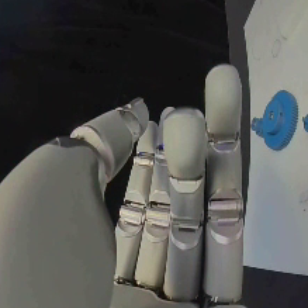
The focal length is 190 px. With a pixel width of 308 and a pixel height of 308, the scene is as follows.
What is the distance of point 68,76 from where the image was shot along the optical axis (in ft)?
2.471

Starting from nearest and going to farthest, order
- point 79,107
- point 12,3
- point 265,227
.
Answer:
point 265,227 < point 79,107 < point 12,3

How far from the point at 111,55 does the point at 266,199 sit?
73.8 centimetres

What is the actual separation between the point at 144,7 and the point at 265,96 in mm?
783

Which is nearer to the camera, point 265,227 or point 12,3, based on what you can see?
point 265,227

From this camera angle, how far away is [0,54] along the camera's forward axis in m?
0.780

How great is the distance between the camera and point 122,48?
0.798m

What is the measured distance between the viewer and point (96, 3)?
86.7 centimetres

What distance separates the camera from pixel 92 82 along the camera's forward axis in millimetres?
750

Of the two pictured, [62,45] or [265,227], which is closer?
[265,227]

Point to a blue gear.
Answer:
(277, 122)

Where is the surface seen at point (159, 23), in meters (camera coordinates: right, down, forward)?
(0.050, -0.486, 0.839)

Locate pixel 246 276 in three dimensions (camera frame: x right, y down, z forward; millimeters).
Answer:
(150, 141, 260)

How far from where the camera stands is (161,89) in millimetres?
756

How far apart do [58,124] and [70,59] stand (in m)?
0.265

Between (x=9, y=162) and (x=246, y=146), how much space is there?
2.686 ft

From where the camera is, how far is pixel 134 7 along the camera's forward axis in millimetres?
860

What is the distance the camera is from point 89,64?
773 millimetres
